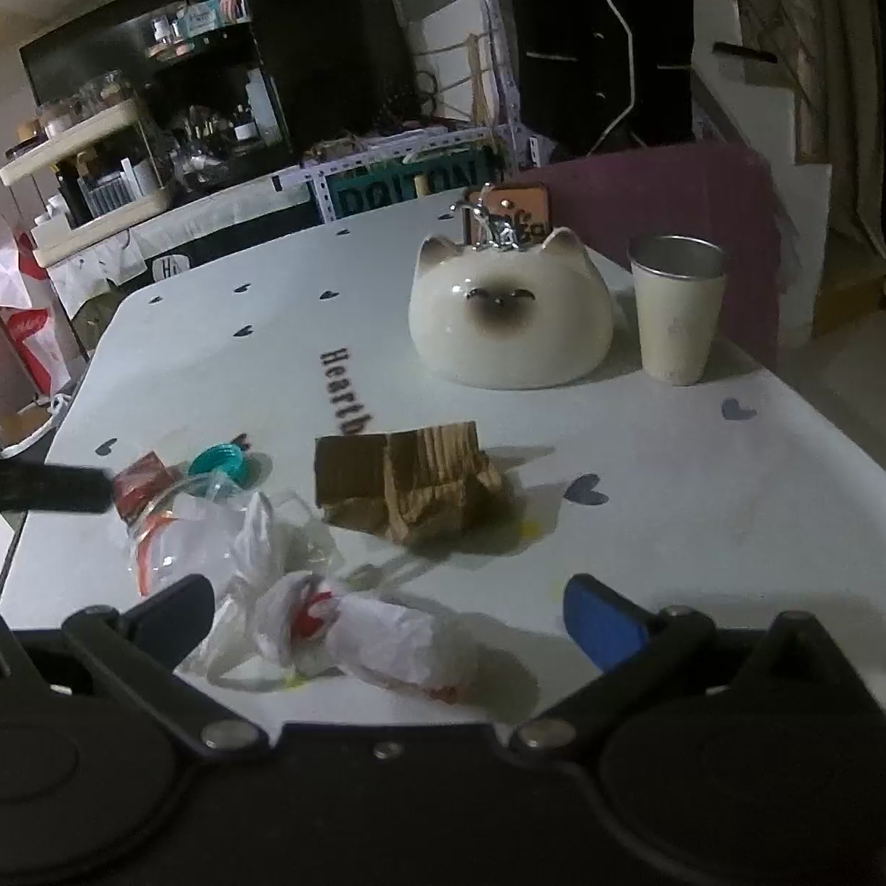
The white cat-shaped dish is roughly 4.3 in across.
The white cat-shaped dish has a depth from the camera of 15.4 in.
